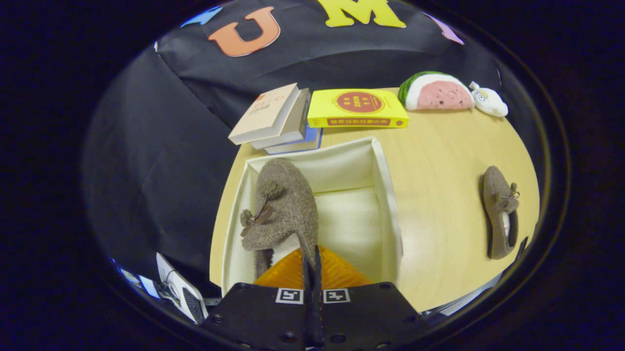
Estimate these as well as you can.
distance camera to the spot at column 447, row 217 ... 21 centimeters.
the yellow book seen at column 359, row 108 depth from viewpoint ... 36 centimeters.
closest between the spot at column 235, row 130 and the spot at column 229, row 131 ... The spot at column 235, row 130.
the spot at column 200, row 216 distance to camera ... 67 centimeters.
the spot at column 194, row 211 observed depth ... 64 centimeters.
the spot at column 332, row 187 depth from viewpoint ... 27 centimeters.
the spot at column 197, row 227 camera distance ... 64 centimeters.
line length the yellow book seen at column 359, row 108 to the spot at column 447, row 217 ... 36 centimeters.
